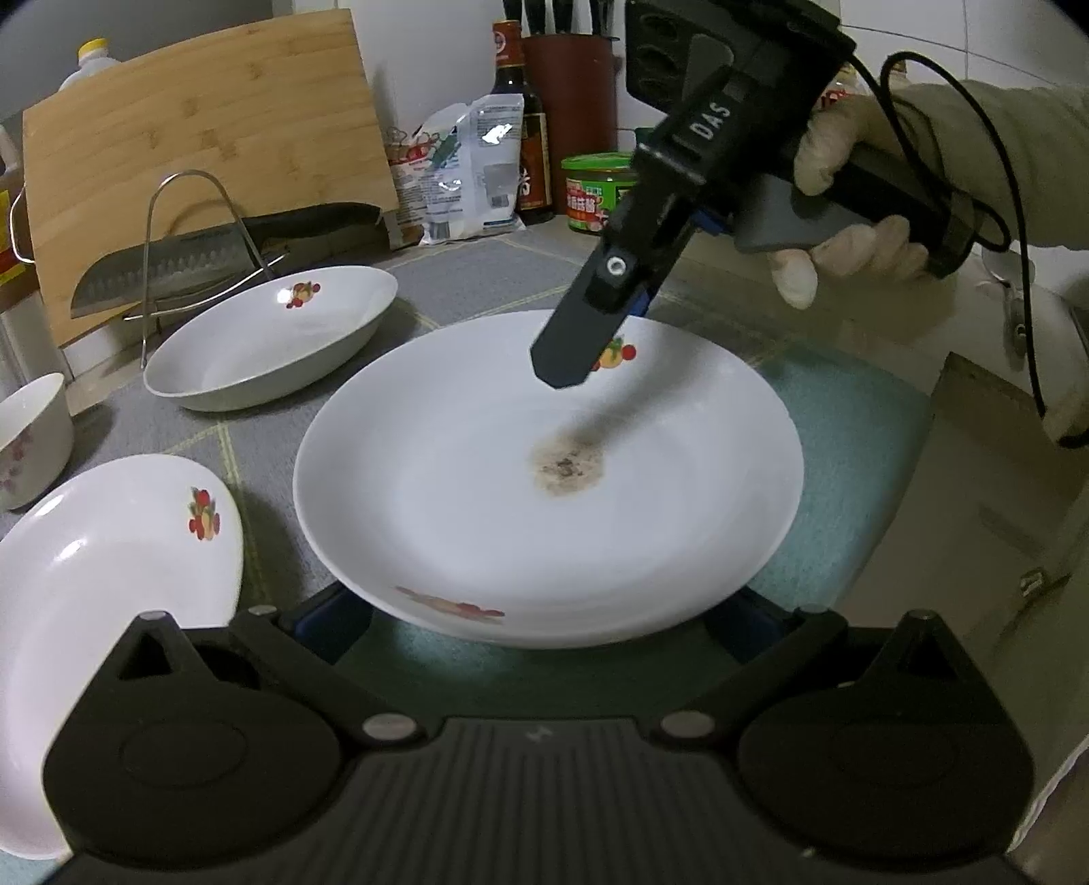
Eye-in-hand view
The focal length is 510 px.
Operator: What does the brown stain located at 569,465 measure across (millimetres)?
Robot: 28 millimetres
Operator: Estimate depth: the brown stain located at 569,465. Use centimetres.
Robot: 19.8 centimetres
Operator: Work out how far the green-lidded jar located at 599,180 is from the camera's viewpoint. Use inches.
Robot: 17.1 inches
